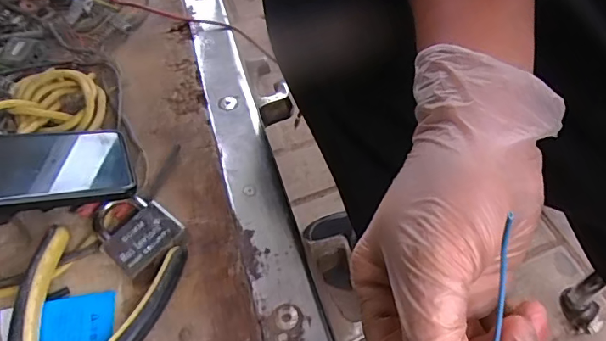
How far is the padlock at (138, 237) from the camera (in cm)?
33.6
